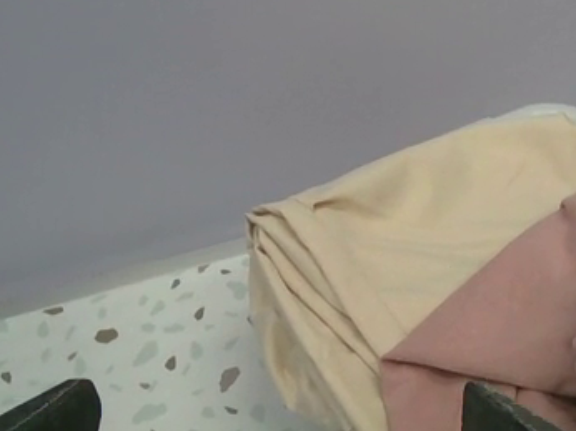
Q1. The clothes at (553, 335) — depth?
A1. Looks like 285 millimeters.

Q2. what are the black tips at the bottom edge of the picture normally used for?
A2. they're used for grabbing and holding things.

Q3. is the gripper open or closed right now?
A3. the gripper is open.

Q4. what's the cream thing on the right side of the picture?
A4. a piece of folded fabric

Q5. How much distance separates the camera from point (505, 386)?
A5. About 282 millimeters from the camera.

